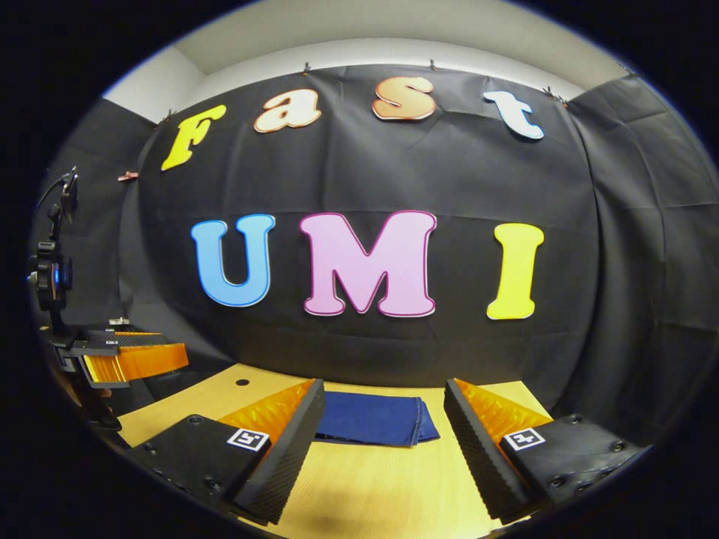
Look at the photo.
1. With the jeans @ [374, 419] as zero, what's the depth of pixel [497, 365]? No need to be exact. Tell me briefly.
Just about 9 cm.
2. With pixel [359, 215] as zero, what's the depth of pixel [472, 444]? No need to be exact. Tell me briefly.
Just about -55 cm.
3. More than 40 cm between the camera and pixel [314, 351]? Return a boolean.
True
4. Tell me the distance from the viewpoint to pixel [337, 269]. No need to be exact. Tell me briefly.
Approximately 64 cm.
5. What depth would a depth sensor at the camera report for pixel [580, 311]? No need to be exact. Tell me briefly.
52 cm, roughly.
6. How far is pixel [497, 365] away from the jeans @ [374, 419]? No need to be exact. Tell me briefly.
Straight line: 42 cm.
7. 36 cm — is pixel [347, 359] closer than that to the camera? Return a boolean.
False
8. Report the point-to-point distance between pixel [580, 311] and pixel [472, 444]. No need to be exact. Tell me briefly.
82 cm
